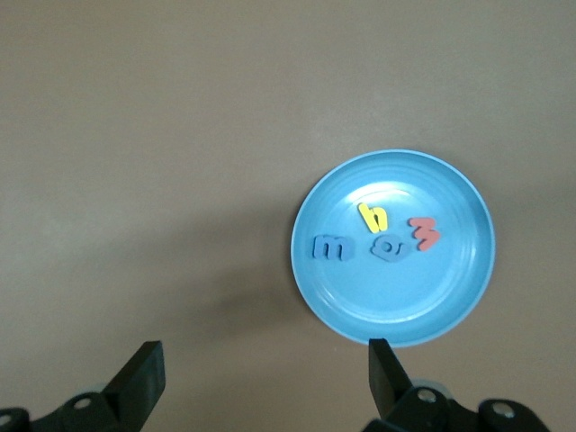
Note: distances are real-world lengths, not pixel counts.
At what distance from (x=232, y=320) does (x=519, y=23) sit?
42.1cm

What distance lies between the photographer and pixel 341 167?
33.7 cm

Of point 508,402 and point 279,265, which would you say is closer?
point 508,402

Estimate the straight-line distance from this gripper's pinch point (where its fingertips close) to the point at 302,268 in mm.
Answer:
194

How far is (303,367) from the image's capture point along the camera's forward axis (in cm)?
38.4

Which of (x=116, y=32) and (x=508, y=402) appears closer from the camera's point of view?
(x=508, y=402)

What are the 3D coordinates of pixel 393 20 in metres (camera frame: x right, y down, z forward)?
(0.103, -0.196, 0.344)

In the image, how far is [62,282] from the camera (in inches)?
15.32

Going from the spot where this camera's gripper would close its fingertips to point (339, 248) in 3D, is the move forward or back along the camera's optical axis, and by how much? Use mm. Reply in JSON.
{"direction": "forward", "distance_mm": 199}

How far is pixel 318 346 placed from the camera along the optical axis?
1.250 ft

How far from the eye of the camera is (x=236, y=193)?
1.212 ft

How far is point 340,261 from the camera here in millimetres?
365

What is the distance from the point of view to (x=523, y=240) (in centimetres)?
35.8

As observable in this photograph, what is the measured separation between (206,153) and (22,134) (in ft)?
0.673

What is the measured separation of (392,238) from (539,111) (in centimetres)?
19.4

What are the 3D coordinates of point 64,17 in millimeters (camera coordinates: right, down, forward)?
(-236, -209, 360)

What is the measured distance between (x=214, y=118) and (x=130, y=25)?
129 mm

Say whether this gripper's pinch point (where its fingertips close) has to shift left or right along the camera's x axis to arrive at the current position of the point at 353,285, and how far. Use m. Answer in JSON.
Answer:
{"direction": "right", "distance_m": 0.077}

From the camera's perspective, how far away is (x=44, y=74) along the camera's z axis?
0.367 m

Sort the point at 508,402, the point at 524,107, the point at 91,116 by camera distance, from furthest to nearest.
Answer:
the point at 91,116, the point at 524,107, the point at 508,402

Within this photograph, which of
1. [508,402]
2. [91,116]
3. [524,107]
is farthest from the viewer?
[91,116]

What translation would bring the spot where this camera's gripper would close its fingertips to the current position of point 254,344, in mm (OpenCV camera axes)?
(-29, 81, 220)

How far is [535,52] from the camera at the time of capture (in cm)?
34.0

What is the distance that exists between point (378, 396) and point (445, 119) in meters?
0.302

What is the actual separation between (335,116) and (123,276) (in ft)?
0.944

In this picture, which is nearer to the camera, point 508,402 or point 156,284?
point 508,402

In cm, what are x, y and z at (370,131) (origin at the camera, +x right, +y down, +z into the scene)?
(8.2, -8.8, 35.6)
